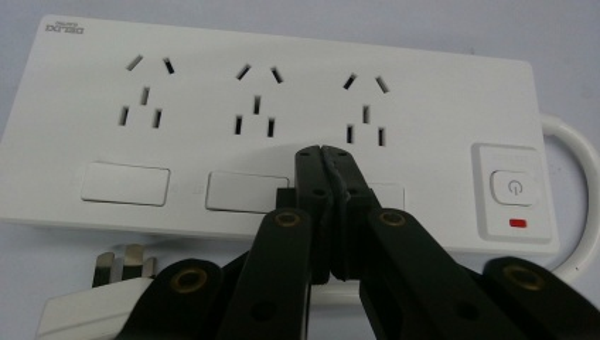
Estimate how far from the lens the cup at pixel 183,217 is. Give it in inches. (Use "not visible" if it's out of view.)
not visible
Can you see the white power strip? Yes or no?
yes
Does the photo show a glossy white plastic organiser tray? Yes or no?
no
